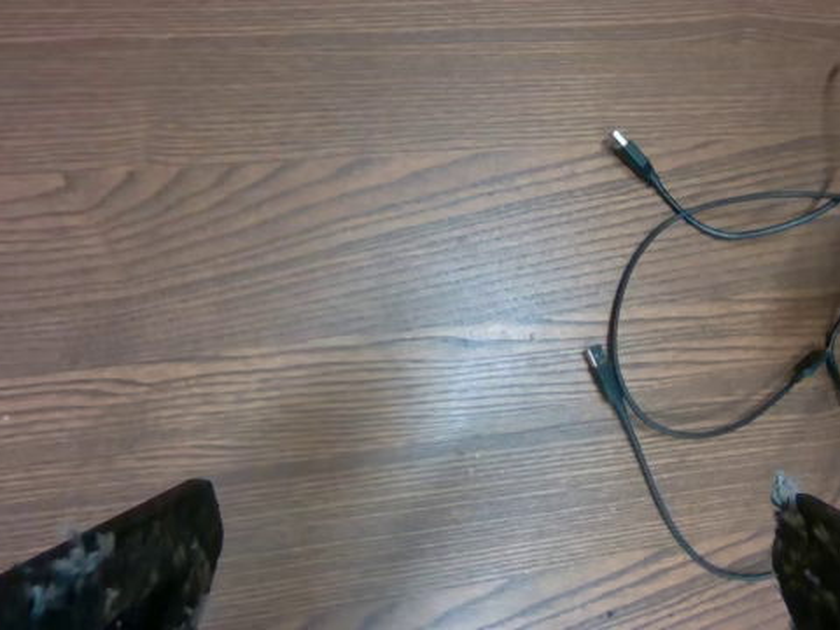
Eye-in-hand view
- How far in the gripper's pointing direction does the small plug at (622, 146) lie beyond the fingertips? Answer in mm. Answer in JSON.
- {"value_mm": 345}
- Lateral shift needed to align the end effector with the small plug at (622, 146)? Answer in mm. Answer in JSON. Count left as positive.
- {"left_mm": -82}
